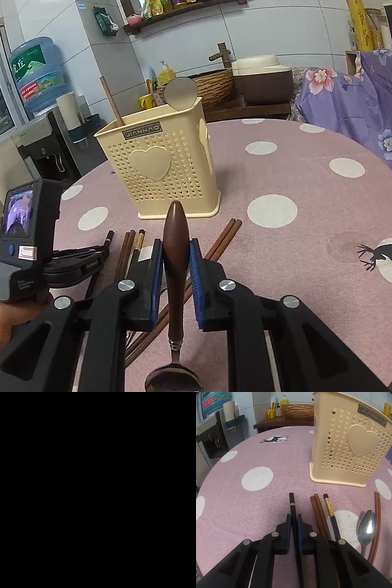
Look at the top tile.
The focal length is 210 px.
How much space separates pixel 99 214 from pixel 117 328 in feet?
1.207

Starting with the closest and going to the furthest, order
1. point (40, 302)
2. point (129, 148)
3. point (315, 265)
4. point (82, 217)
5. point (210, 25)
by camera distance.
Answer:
point (40, 302) < point (315, 265) < point (129, 148) < point (82, 217) < point (210, 25)

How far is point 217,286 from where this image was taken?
0.077 m

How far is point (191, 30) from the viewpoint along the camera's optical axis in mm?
929

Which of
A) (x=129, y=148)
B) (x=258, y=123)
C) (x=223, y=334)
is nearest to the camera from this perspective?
(x=223, y=334)

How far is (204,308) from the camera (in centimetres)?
6.8

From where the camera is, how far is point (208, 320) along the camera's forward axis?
0.063m

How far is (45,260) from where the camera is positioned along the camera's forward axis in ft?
0.456

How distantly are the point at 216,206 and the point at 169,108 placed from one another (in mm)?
156

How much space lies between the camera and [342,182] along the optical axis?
0.281 metres

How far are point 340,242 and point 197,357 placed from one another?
198mm

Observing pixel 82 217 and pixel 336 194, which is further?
pixel 82 217

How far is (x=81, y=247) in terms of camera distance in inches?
12.23

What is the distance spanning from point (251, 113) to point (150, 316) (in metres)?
0.798

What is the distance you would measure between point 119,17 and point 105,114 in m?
0.691

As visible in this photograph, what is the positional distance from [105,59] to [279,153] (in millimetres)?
967

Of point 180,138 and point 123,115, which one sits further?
point 123,115

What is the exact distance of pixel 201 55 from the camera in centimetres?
101.8

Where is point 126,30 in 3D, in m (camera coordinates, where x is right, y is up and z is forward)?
(-0.400, 1.018, 0.939)

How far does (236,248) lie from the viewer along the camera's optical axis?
243mm

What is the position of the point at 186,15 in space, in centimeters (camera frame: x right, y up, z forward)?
(-2.0, 102.7, 86.9)

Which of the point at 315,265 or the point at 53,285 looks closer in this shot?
the point at 53,285

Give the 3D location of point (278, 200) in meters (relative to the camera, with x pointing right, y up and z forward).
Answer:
(0.121, -0.007, 0.292)
